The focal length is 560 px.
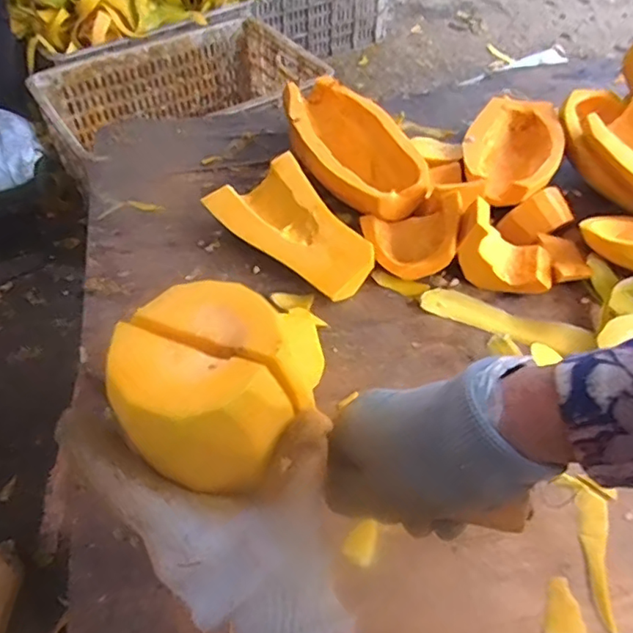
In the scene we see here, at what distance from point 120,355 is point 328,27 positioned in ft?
5.489

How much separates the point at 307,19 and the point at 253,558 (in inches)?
65.48

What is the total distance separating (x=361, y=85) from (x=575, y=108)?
1.052m

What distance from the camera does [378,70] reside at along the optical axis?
5.600ft

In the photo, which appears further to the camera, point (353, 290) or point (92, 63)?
point (92, 63)

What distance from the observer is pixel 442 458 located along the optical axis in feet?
0.803

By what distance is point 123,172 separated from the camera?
732 mm

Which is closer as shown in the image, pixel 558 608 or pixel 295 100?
pixel 558 608

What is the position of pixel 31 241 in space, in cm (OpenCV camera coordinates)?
(-59.9, -15.7, 118.3)

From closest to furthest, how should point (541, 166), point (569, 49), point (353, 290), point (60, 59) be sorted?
point (353, 290)
point (541, 166)
point (60, 59)
point (569, 49)

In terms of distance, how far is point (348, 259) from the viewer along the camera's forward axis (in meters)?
0.594

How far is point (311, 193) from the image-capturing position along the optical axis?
2.050 ft

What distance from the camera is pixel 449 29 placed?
1896mm

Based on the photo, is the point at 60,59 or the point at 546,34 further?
the point at 546,34

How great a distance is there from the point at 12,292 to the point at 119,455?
982 mm

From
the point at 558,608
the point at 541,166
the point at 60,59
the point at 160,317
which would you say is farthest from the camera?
the point at 60,59

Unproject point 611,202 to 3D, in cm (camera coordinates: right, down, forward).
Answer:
(36.8, -14.2, 70.4)

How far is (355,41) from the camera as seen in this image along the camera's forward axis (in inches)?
69.33

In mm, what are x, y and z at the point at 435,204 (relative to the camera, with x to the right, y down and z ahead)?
(129, -122, 612)

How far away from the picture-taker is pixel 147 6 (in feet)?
4.319

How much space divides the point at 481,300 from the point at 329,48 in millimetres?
1380

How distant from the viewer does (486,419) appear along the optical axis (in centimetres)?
24.2
